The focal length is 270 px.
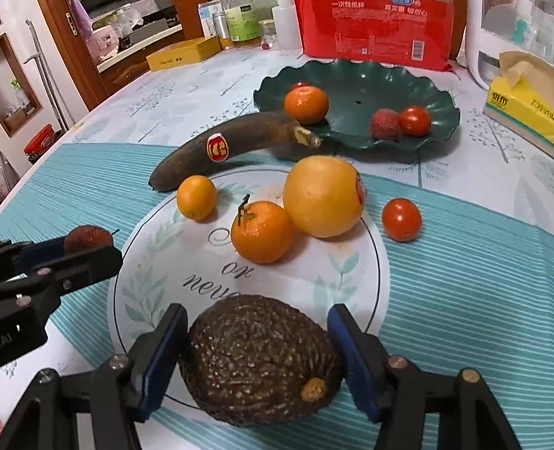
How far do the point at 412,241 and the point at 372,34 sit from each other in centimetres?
39.8

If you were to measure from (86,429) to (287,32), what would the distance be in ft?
2.25

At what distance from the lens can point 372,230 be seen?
182 mm

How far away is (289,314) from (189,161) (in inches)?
6.79

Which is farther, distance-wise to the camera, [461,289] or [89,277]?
[461,289]

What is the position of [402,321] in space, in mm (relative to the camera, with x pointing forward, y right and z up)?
(139, 75, -55)

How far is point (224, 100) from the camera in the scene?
0.35 m

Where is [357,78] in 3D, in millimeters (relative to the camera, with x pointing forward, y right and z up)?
(334, 117, 209)

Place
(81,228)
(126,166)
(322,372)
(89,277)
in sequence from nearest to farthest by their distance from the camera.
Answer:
(322,372)
(89,277)
(81,228)
(126,166)

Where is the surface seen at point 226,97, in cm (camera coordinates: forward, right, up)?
(35.9, -7.2, 18.7)

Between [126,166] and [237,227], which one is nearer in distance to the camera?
[237,227]

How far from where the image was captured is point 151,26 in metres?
1.25

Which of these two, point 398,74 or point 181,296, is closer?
point 181,296

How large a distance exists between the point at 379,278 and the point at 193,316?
0.391 feet

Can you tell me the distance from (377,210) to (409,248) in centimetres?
3.9

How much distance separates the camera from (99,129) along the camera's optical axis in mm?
390

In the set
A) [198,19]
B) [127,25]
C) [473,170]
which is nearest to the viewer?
[473,170]

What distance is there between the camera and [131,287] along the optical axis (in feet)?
0.58

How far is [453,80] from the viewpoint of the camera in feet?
1.16

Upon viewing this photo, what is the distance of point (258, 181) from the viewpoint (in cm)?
22.8

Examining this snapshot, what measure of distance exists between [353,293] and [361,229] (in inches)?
1.95

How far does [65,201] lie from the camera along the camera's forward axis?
0.27 meters

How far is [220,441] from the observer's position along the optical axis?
107 millimetres
